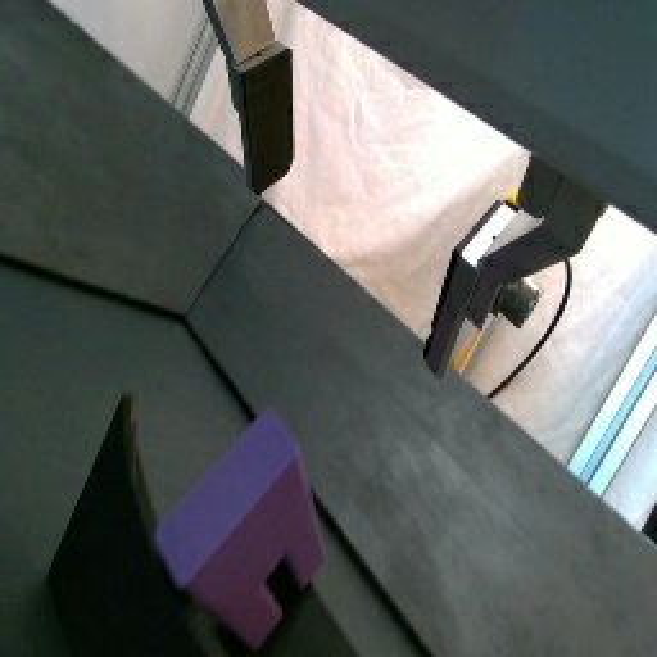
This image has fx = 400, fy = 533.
Operator: Which one is more distant from the lens: the surface at (316, 368) or the surface at (211, 604)?
Robot: The surface at (316, 368).
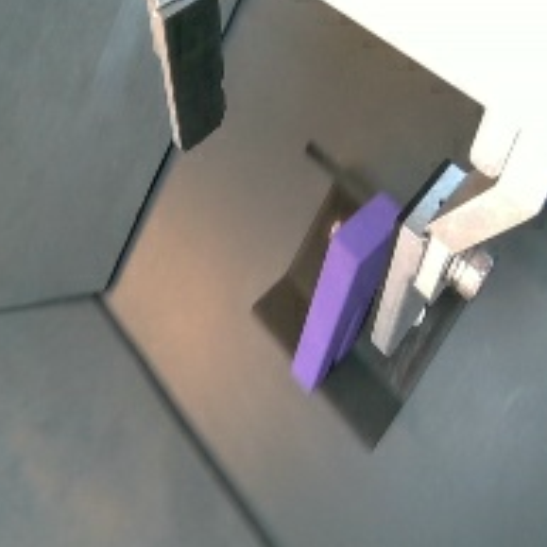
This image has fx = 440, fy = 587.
Operator: Which one is more distant from the lens: the surface at (196, 352) or the surface at (355, 242)?
Robot: The surface at (196, 352).
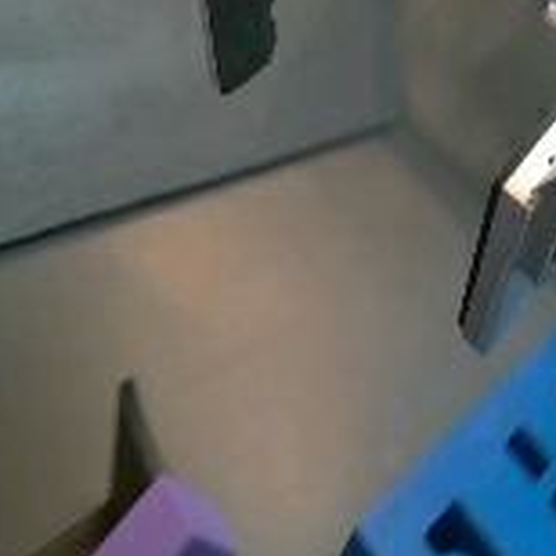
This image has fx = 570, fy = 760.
Operator: Which one is more distant from the lens: the surface at (323, 175) or the surface at (139, 478)?
Robot: The surface at (323, 175).
